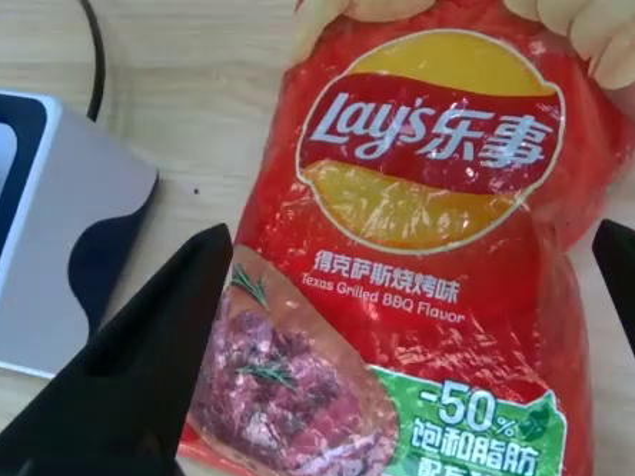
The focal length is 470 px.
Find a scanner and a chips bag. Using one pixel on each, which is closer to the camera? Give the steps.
Scanner: at (12, 243), depth ≈ 17.5 cm
Chips bag: at (426, 286), depth ≈ 14.1 cm
Depths: 14.1 < 17.5
Closer to the camera: chips bag
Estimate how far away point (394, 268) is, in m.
0.144
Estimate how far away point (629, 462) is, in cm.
17.7
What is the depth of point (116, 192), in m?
0.220
